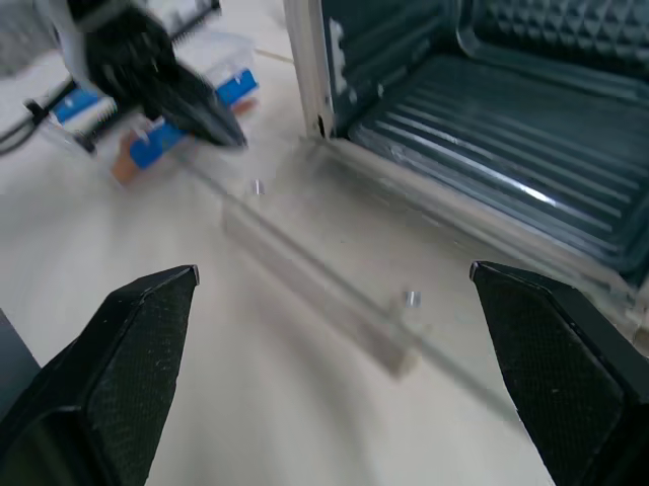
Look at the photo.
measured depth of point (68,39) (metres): 0.22
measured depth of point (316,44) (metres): 0.26
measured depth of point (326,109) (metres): 0.30
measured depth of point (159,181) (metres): 0.37
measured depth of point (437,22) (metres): 0.34
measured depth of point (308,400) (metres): 0.22
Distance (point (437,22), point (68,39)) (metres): 0.28
